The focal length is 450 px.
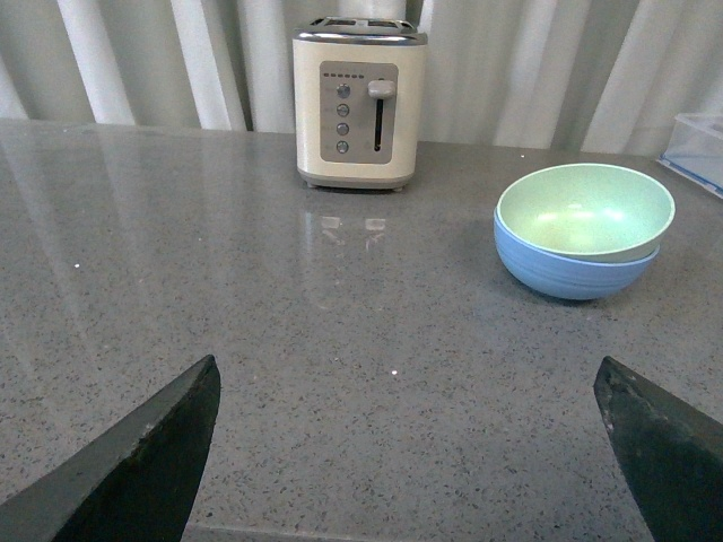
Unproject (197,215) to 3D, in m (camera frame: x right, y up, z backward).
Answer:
(-0.187, 0.071, -0.513)

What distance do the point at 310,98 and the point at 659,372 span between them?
43.7 cm

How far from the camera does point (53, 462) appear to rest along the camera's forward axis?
243mm

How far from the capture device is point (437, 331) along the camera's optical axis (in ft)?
1.157

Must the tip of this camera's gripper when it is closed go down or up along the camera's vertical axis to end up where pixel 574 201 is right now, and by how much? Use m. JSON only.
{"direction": "up", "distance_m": 0.096}

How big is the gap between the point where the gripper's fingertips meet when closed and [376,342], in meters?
0.240

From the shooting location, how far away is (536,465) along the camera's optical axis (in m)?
0.254

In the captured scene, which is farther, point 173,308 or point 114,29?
point 114,29

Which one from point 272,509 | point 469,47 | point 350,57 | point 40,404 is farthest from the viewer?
point 469,47

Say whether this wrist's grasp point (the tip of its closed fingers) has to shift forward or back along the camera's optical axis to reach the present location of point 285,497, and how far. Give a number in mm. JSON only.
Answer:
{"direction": "forward", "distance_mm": 131}

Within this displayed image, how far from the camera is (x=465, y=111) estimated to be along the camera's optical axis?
0.763m

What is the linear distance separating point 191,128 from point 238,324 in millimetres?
592

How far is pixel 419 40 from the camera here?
495 mm

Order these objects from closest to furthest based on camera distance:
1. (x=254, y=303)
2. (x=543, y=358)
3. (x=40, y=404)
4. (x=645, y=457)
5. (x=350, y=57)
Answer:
(x=645, y=457) → (x=40, y=404) → (x=543, y=358) → (x=254, y=303) → (x=350, y=57)

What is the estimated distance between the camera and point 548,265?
14.08 inches

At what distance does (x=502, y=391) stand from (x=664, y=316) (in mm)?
187

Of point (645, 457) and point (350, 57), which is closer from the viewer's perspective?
point (645, 457)

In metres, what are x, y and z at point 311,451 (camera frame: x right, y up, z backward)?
(-0.029, -0.099, -0.257)

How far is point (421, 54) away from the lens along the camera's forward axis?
0.500 m

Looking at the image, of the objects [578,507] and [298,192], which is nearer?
[578,507]

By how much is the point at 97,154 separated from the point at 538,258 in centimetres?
65.0

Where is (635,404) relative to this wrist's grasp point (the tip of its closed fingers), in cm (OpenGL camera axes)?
(4.4, -0.3, 1.5)

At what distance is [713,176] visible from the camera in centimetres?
64.9

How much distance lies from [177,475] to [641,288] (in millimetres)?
447

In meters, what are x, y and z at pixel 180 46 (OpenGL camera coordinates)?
(-0.300, 0.383, -0.741)

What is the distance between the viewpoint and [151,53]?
29.48 inches

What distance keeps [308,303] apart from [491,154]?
1.691 ft
